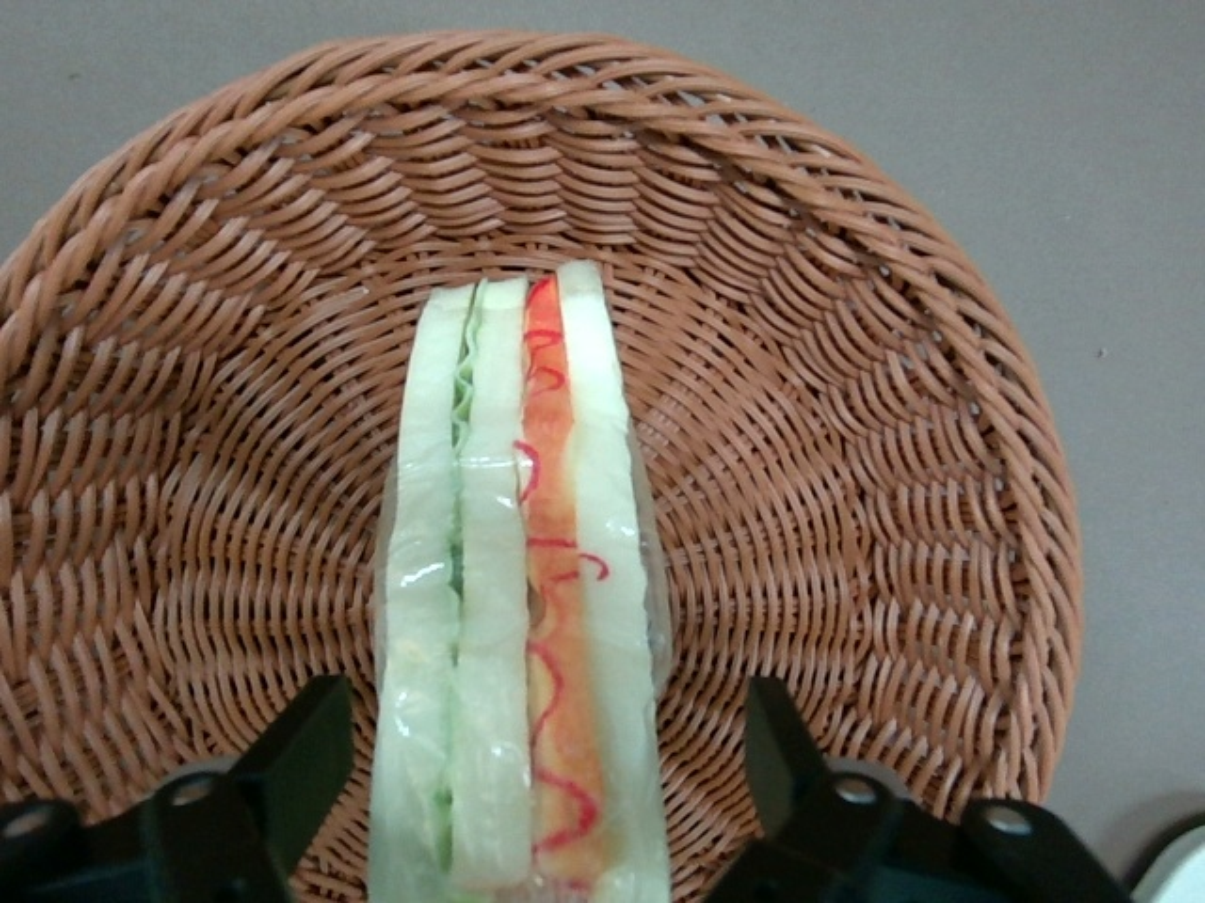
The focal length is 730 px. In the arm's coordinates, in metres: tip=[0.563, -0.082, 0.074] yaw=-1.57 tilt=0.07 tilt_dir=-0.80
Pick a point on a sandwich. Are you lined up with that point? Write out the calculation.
Sandwich: at (524, 621)
Going straight down, the gripper lands at: (553, 694)
Offset right in the picture ≈ -0.005 m
Offset up in the picture ≈ 0.028 m
Picture right, in the arm's axes = (cos(yaw), sin(yaw)) = (cos(-1.57), sin(-1.57)) = (0.001, -1.000)
Picture up, in the arm's axes = (-sin(yaw), cos(yaw)) = (1.000, 0.001)
Move = offset right · picture right + offset up · picture up = -0.005 · (0.001, -1.000) + 0.028 · (1.000, 0.001) = (0.028, 0.005) m
Target = tip + move = (0.563, -0.082) + (0.028, 0.005) = (0.591, -0.077) m
Distance to move = √(0.028² + 0.005²) = 0.028 m
Lined up (within 0.02 m)? 0.028 ≥ 0.02, so no
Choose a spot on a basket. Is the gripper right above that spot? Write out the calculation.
Basket: at (885, 471)
Going straight down, the gripper lands at: (553, 694)
Offset right in the picture ≈ 0.096 m
Offset up in the picture ≈ 0.043 m
Picture right, in the arm's axes = (cos(yaw), sin(yaw)) = (cos(-1.57), sin(-1.57)) = (0.001, -1.000)
Picture up, in the arm's axes = (-sin(yaw), cos(yaw)) = (1.000, 0.001)
Move = offset right · picture right + offset up · picture up = 0.096 · (0.001, -1.000) + 0.043 · (1.000, 0.001) = (0.043, -0.096) m
Target = tip + move = (0.563, -0.082) + (0.043, -0.096) = (0.606, -0.178) m
Distance to move = √(0.043² + (-0.096)²) = 0.105 m
Lined up (within 0.02 m)? 0.105 ≥ 0.02, so no
